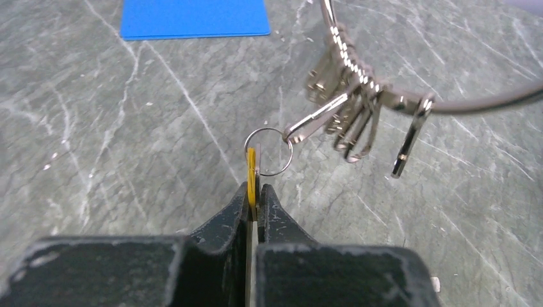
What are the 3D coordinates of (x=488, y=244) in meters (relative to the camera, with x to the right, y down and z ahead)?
(0.170, 0.070, 0.214)

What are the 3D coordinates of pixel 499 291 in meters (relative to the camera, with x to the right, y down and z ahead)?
(0.165, 0.099, 0.197)

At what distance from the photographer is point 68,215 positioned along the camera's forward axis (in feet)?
0.648

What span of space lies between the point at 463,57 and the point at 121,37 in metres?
0.387

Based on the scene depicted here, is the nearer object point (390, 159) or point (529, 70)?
point (390, 159)

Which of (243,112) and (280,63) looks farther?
(280,63)

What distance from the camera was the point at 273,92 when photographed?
270mm

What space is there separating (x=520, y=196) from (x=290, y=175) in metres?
0.202

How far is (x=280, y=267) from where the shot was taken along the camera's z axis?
3.2 centimetres

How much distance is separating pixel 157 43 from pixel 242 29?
9.3cm

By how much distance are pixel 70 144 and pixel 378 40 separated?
33.2 centimetres

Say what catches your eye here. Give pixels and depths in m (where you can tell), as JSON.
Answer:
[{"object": "yellow key", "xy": [251, 174]}, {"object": "snap hook", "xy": [317, 117]}, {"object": "keyring", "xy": [487, 103]}, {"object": "table", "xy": [96, 128], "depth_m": 0.234}]

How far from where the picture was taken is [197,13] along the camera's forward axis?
1.034 feet

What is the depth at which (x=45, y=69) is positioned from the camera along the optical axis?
0.261 meters

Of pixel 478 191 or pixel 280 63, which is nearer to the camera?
pixel 478 191

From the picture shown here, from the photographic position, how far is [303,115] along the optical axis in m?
0.260

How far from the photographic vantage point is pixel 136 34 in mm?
292

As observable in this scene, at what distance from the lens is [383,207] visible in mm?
222
